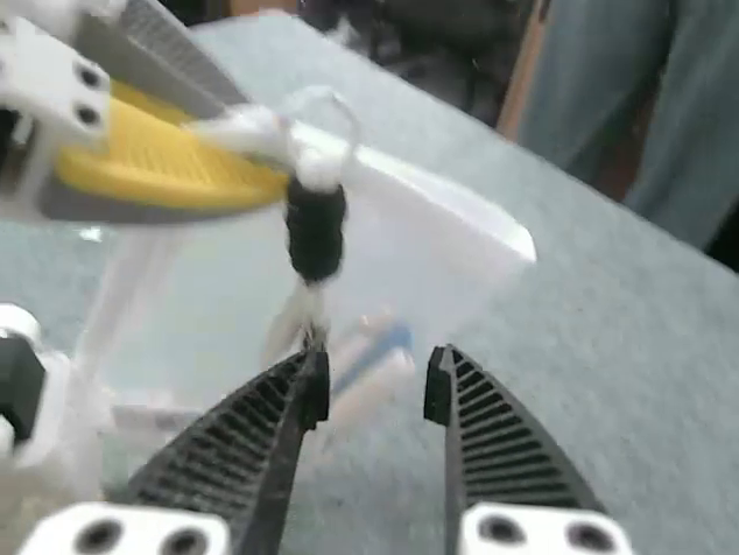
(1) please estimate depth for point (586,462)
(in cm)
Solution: 35.0 cm
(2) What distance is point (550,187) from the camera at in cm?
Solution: 55.9 cm
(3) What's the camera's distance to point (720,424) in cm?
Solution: 37.8 cm
